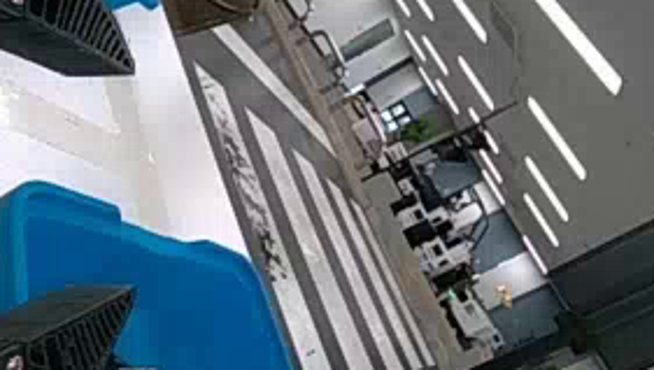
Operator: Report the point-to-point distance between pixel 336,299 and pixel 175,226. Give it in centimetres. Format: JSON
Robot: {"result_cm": 322.4}
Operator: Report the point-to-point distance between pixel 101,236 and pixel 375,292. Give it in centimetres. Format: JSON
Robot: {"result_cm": 481.5}
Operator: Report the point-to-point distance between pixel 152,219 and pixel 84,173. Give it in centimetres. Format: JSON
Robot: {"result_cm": 8.1}
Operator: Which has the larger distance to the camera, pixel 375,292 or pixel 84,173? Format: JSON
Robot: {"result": "pixel 375,292"}
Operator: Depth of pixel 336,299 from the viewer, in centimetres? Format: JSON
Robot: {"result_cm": 362.1}
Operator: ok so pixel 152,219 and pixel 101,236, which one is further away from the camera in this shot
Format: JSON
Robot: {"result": "pixel 152,219"}
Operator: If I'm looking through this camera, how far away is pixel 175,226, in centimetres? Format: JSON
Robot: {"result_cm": 49.8}
